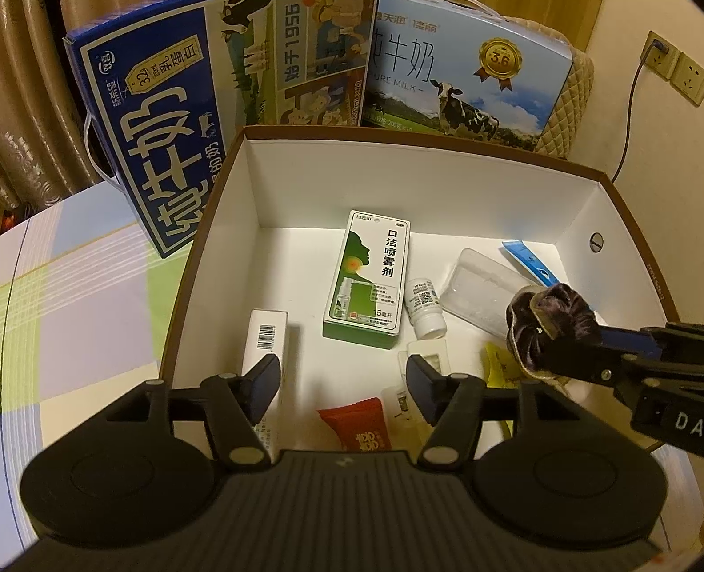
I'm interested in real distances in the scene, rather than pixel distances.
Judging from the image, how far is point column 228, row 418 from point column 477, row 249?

30.6 centimeters

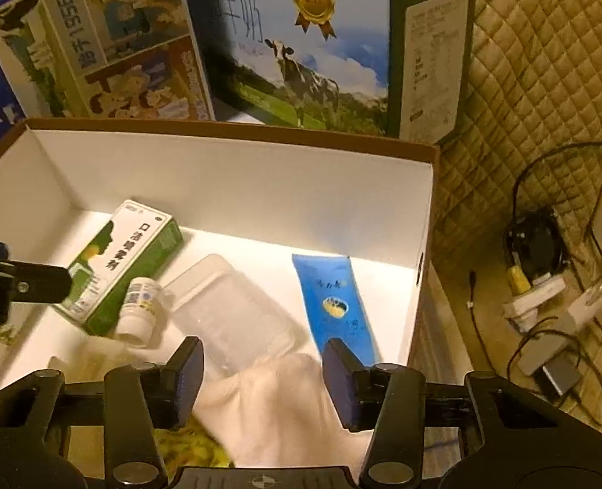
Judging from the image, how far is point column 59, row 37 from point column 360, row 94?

26.7 centimeters

